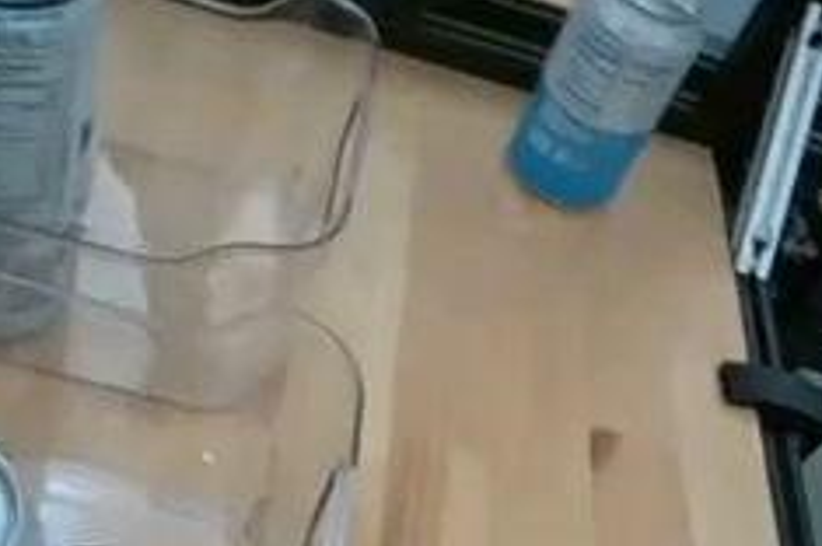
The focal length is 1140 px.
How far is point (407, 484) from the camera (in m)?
0.476
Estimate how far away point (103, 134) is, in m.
0.556
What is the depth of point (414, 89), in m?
0.651
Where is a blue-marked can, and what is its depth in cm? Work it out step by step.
Pixel: (631, 33)
Edge pixels: (553, 45), (665, 102)
Size in pixels = √((665 - 553)² + (102 - 45)²) = 126 px
Physical size ≈ 6.3 cm
Depth = focal length · physical size / size in pixels = 1140 · 6.3 / 126 = 57.0 cm
